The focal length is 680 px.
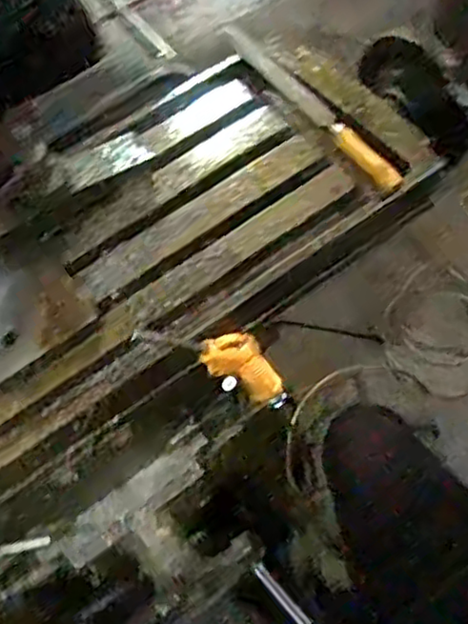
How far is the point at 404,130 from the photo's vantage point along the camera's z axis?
2.163 ft

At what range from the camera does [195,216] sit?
0.614m

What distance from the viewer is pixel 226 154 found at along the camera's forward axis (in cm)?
65.1

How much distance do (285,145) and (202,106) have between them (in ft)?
0.367

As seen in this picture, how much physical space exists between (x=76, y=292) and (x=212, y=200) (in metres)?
0.156

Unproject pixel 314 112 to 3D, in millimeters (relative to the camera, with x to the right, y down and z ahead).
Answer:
(75, -185, 660)

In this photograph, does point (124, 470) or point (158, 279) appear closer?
point (158, 279)

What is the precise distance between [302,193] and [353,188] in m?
0.046

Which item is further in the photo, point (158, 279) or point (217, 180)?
point (217, 180)

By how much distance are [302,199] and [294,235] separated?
3.2cm

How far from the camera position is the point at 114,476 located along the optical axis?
0.648 metres

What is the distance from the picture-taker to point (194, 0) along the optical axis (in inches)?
76.85

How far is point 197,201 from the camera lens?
24.51 inches

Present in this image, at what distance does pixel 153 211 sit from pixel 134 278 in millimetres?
75

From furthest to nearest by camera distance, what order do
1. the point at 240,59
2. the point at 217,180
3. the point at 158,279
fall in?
the point at 240,59 → the point at 217,180 → the point at 158,279

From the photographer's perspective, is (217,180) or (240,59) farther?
(240,59)

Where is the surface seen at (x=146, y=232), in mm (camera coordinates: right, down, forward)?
(-77, -67, 598)

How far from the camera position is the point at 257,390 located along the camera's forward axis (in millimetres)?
598

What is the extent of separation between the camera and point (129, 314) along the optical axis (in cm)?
55.5

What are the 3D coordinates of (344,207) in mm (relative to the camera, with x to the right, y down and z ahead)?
(97, -91, 616)

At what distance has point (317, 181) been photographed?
1.997 ft

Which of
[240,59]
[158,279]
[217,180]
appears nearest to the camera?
[158,279]

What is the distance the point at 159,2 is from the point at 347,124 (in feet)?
5.060
